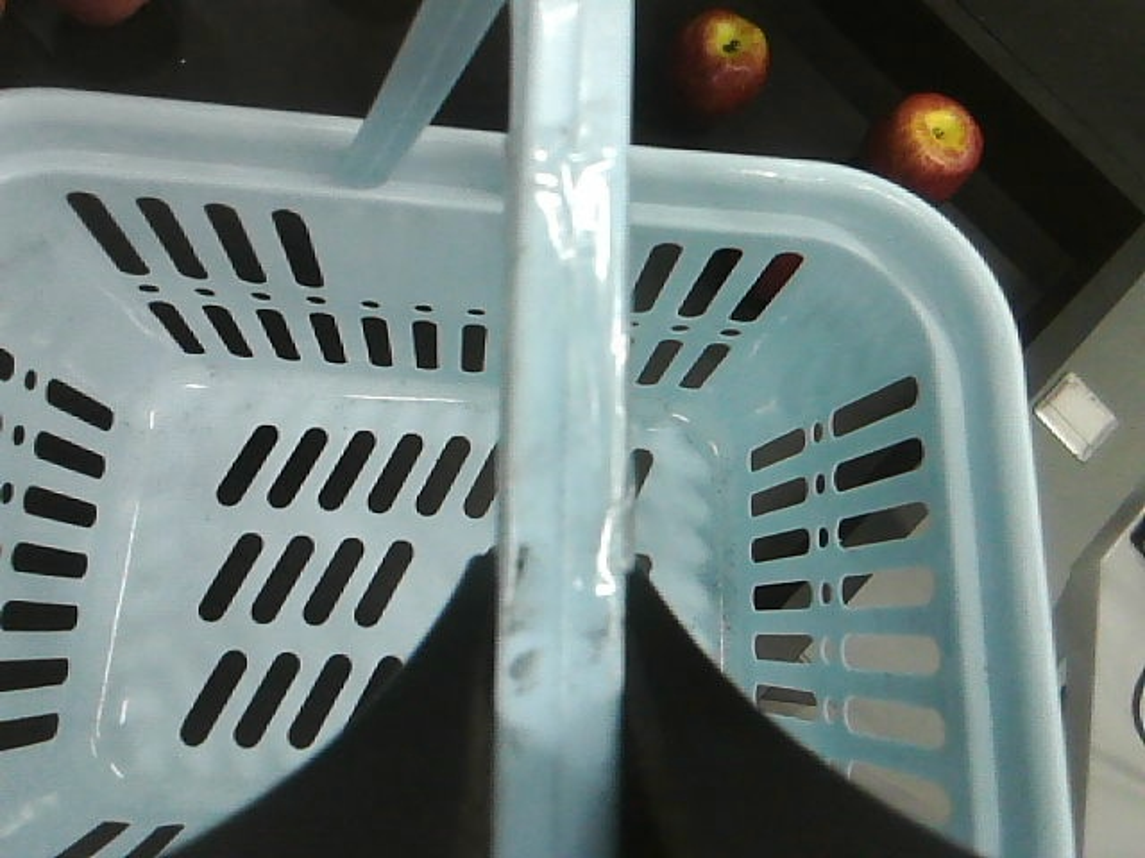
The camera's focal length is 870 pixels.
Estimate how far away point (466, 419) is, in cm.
33.7
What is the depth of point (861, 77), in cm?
71.2
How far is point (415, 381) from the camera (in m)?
0.331
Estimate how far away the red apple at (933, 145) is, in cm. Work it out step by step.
Actual size ≈ 7.0 cm
Opposite edges: (884, 119), (973, 167)
Size in pixels = sqrt((973 - 884)^2 + (167 - 119)^2) = 101 px
Distance from the camera = focal length * actual size / size in pixels = 870 * 7.0 / 101 = 60.3 cm
